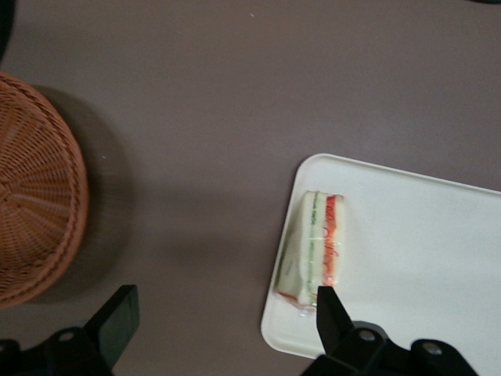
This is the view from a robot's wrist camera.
<question>The cream tray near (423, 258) within 65 centimetres of the fingers' ends?</question>
<answer>Yes.</answer>
<question>What's the left-right separation from the fingertips to the reddish-brown wicker basket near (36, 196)? (in cm)</question>
<answer>Left: 26.8 centimetres.</answer>
<question>Lateral shift needed to align the end effector with the sandwich? (in cm)</question>
<answer>Right: 8.3 centimetres.</answer>
<question>How far must the jaws travel forward to reach the level of the sandwich? (in cm)</question>
<answer>Approximately 16.2 centimetres.</answer>
